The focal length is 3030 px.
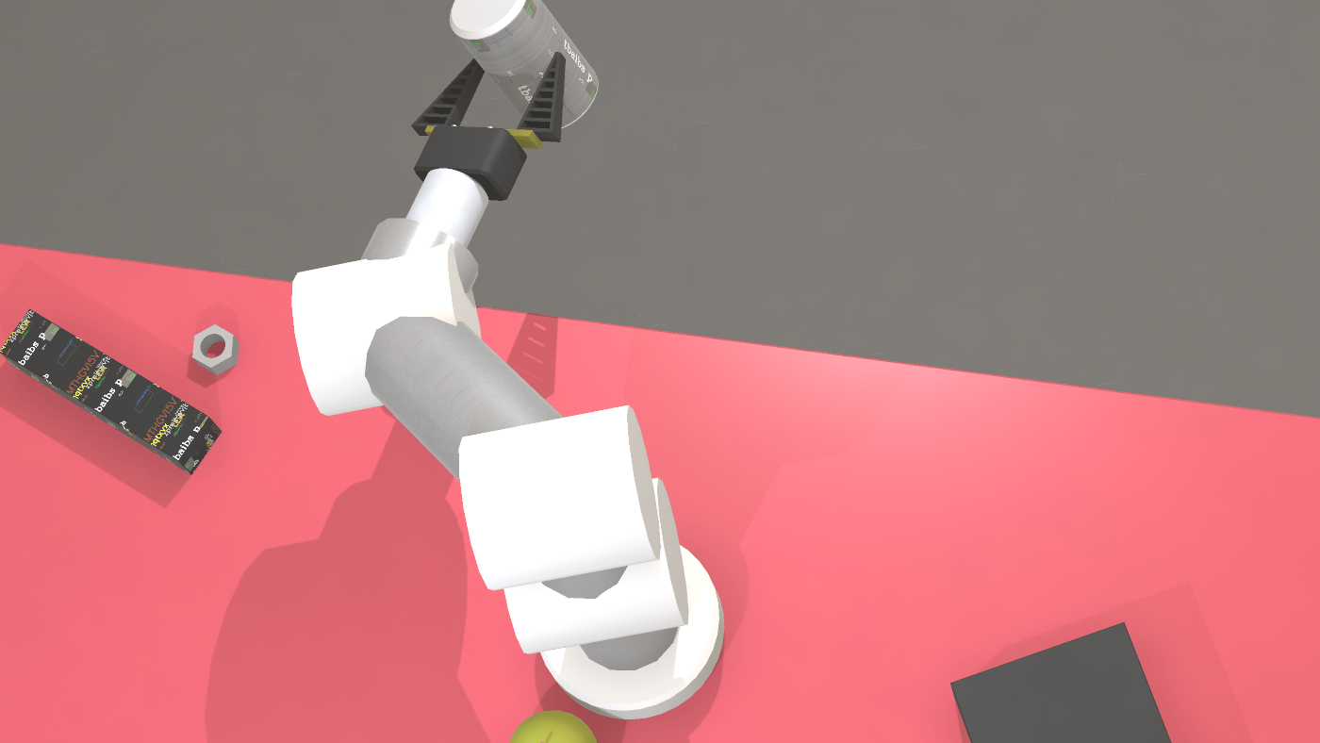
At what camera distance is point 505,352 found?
7.807 feet

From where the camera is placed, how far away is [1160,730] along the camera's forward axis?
84.69 inches

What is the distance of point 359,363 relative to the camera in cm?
213.6

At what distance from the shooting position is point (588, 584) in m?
2.056

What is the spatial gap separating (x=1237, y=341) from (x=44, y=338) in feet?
4.156

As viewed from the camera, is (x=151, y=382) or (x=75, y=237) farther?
(x=75, y=237)

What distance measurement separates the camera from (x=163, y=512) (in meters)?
2.379

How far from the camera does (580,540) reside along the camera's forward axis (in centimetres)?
198.5

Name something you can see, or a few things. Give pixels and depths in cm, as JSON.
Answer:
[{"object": "nut", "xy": [210, 338], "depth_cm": 241.5}]

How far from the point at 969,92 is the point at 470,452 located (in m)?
1.346

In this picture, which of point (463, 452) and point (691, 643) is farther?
point (691, 643)

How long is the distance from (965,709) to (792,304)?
104.2 centimetres

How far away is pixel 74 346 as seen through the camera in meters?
2.401

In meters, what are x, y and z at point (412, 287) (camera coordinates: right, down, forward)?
(-0.174, -0.059, 2.133)

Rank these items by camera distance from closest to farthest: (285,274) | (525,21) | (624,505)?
(624,505), (525,21), (285,274)

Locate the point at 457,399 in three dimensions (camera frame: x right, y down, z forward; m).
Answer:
(-0.138, 0.019, 2.062)

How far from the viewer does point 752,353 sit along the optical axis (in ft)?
7.695

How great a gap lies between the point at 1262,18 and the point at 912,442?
1.089m
